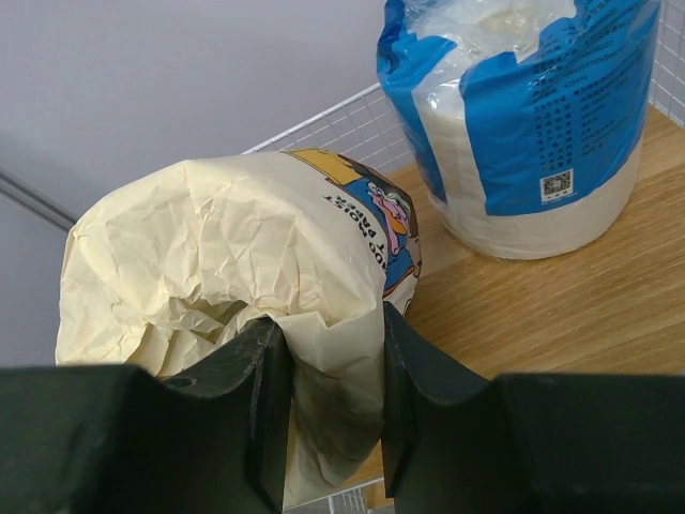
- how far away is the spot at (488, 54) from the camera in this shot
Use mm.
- 144 mm
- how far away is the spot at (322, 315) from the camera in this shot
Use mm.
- 107 mm
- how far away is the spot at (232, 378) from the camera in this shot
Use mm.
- 76 mm
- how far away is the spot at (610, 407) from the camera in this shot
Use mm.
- 32 mm
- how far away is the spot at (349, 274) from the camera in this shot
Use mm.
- 105 mm
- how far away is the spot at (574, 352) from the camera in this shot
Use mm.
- 193 mm
